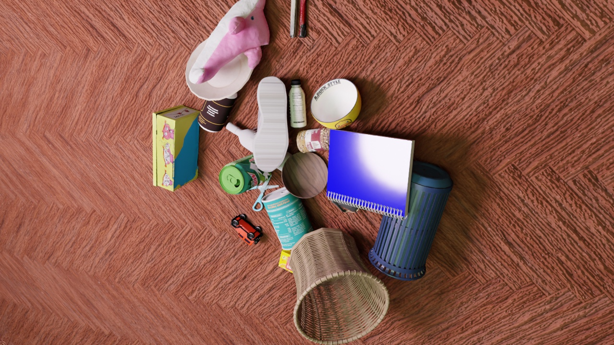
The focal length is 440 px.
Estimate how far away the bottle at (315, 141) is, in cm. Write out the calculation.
Opposite edges: (296, 141), (329, 138)
Physical size ≈ 8.3 cm
Size in pixels = √((329 − 296)² + (141 − 138)²) = 33 px
Distance = focal length × physical size / size in pixels = 440 × 8.3 / 33 = 110.7 cm
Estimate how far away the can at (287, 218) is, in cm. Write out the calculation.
Opposite edges: (267, 194), (291, 249)
Physical size ≈ 16.1 cm
Size in pixels = √((291 − 267)² + (249 − 194)²) = 60 px
Distance = focal length × physical size / size in pixels = 440 × 16.1 / 60 = 118.1 cm
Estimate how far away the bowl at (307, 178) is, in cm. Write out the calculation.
Opposite edges: (305, 152), (305, 198)
Physical size ≈ 11.8 cm
Size in pixels = 198 − 152 = 46 px
Distance = focal length × physical size / size in pixels = 440 × 11.8 / 46 = 112.9 cm
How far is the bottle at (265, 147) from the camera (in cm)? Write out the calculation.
Opposite edges: (226, 128), (286, 128)
Physical size ≈ 16.0 cm
Size in pixels = 286 − 226 = 60 px
Distance = focal length × physical size / size in pixels = 440 × 16.0 / 60 = 117.3 cm
